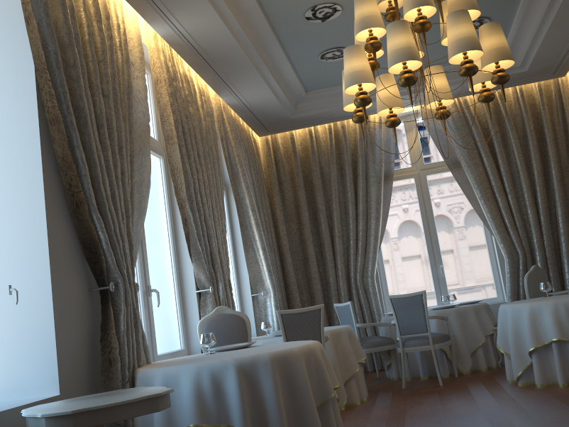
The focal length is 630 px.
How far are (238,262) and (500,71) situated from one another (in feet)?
17.2

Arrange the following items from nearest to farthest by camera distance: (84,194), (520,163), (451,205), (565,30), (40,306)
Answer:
1. (40,306)
2. (84,194)
3. (565,30)
4. (520,163)
5. (451,205)

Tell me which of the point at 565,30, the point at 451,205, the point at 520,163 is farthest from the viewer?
the point at 451,205

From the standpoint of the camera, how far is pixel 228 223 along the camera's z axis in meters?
9.31

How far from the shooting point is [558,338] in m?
6.16

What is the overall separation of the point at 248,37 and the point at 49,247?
12.4 ft

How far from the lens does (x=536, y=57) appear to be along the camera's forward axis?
876cm

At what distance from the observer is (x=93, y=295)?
4657 mm

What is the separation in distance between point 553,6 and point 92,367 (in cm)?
636

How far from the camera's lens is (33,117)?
432cm

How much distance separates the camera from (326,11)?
7017 mm

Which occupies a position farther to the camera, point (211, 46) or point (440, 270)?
point (440, 270)

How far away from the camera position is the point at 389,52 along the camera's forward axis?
4770 millimetres

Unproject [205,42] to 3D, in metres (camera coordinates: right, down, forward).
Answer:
(-0.86, -1.86, 6.78)

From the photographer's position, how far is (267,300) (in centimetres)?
926

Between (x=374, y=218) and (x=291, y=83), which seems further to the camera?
(x=374, y=218)

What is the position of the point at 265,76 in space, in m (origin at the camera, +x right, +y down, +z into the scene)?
(-0.24, -1.78, 8.14)

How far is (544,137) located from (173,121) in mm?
6302

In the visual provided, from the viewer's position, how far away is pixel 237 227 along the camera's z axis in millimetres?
9385

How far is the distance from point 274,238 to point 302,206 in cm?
71

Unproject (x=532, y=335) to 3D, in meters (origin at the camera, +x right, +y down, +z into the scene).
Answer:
(2.49, 1.23, 6.38)

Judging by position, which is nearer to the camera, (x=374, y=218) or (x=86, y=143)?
(x=86, y=143)

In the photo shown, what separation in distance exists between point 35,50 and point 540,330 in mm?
5298
